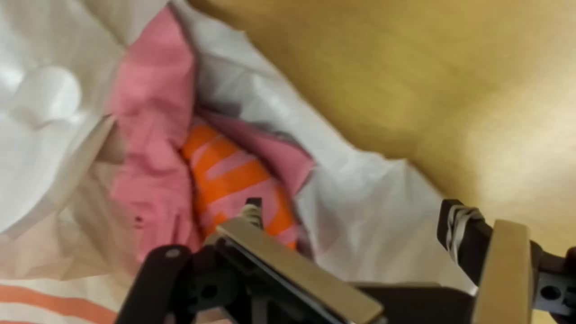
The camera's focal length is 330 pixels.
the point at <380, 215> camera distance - 22.5 cm
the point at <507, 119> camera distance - 17.3 cm
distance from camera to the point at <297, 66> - 20.1 cm
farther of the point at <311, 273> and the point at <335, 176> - the point at <335, 176>
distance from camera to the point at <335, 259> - 24.4 cm
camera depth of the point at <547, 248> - 19.9 cm
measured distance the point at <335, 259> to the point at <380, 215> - 4.9 cm
